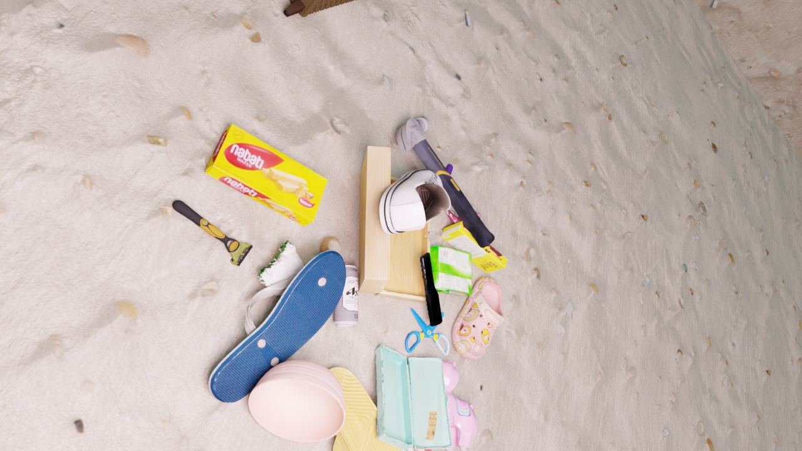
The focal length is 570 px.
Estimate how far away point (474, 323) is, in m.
1.168
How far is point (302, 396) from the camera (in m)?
0.867
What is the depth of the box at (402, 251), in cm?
110.8
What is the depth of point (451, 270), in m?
1.188
